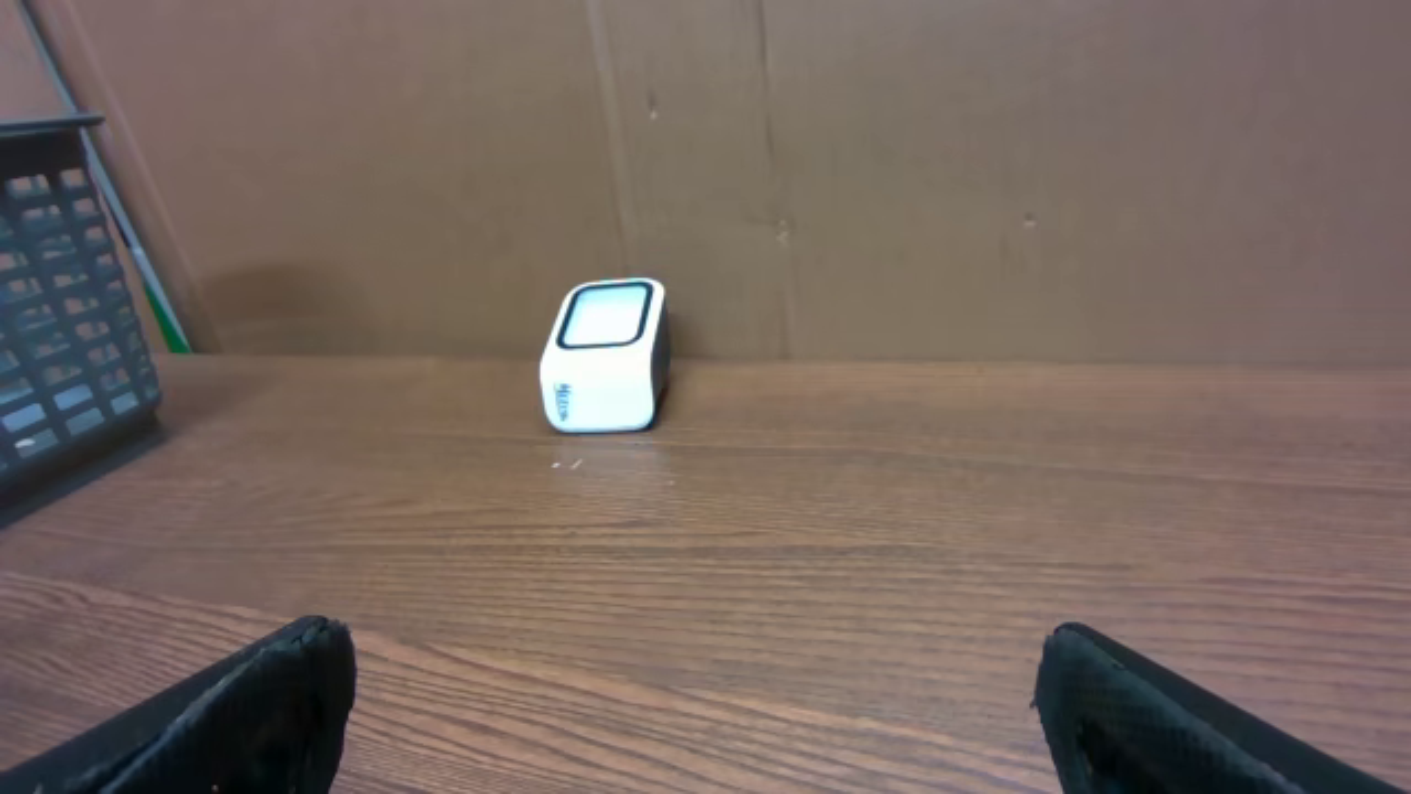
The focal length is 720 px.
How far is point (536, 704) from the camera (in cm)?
32.8
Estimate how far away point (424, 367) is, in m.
0.76
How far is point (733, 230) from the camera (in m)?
0.62
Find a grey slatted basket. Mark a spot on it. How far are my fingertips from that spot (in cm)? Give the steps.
Where the fingertips would meet: pixel (697, 656), depth ≈ 9.5 cm
Grey slatted basket: pixel (80, 393), depth ≈ 58.1 cm
Ahead = object depth − fingertip depth = 58.1 − 9.5 = 48.6 cm
Right of the fingertips ≈ -50.8 cm
Down from the fingertips ≈ -3.5 cm
Straight-line distance = √(ahead² + right² + down²) = √(48.6² + (-50.8)² + (-3.5)²) = 70.4 cm
